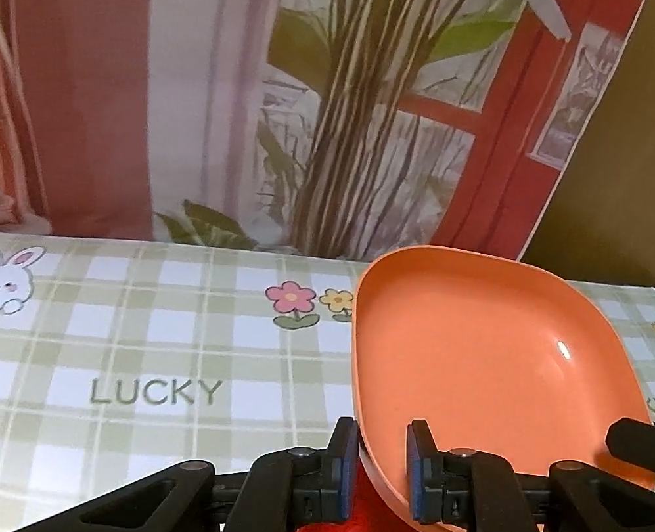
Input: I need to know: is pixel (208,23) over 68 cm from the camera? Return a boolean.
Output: false
